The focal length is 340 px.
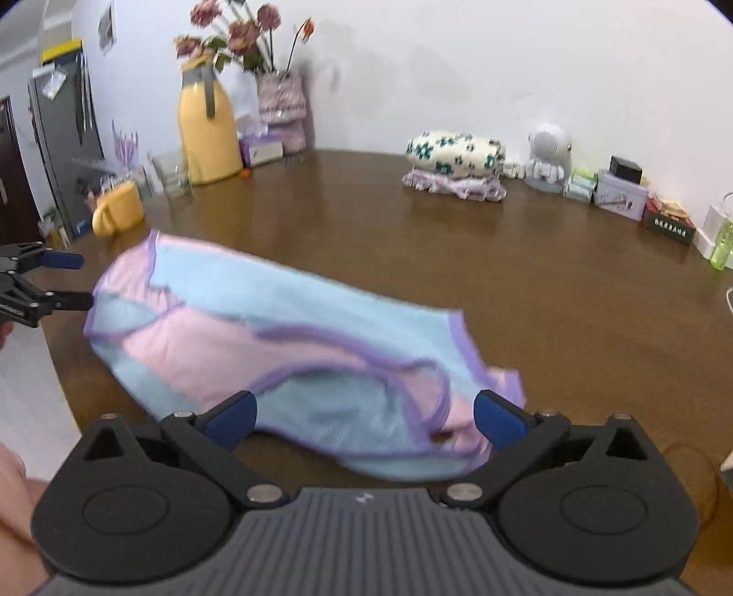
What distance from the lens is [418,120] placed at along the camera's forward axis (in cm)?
68.5

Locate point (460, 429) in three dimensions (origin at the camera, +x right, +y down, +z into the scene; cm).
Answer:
(5.7, 7.2, 19.4)

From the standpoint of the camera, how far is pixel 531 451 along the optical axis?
0.068m

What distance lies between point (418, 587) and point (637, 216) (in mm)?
667

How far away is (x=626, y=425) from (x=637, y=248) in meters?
0.466

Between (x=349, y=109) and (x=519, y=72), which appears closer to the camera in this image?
(x=519, y=72)

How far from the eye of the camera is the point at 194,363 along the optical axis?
260mm

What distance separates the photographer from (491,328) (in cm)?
28.0

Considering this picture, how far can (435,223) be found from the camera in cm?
44.0

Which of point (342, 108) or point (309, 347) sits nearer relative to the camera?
point (309, 347)

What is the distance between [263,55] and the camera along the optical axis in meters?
0.671

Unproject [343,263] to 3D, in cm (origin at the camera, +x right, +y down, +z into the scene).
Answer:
(-2.6, -5.2, 37.4)

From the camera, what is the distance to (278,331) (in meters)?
0.277

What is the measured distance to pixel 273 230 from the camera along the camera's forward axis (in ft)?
1.499

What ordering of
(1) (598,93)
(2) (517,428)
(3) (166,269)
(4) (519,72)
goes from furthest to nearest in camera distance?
(4) (519,72), (1) (598,93), (3) (166,269), (2) (517,428)

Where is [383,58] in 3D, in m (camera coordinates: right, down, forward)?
(0.037, -0.579, 0.632)

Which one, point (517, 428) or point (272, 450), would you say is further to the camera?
point (272, 450)

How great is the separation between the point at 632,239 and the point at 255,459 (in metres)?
0.564

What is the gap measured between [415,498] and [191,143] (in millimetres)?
825

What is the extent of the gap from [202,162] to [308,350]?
644 mm

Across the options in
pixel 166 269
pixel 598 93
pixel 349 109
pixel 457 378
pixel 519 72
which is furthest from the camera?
pixel 349 109

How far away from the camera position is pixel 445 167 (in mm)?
498
